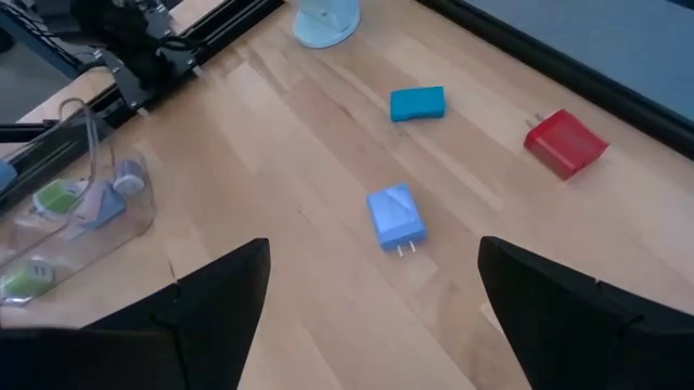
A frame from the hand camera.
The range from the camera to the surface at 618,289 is 7.0 cm.
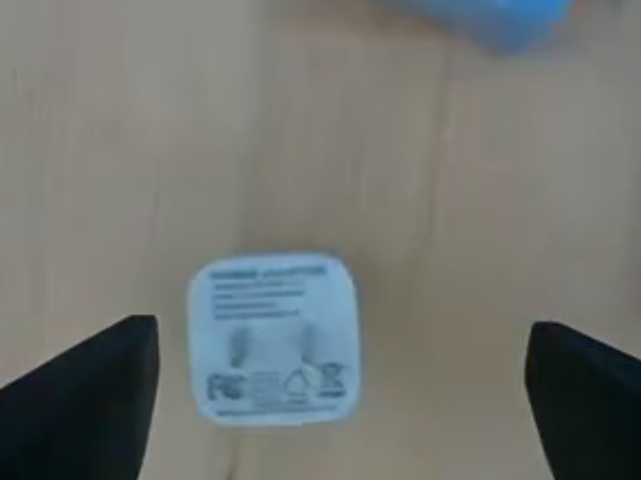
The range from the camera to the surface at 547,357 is 10.1 cm.
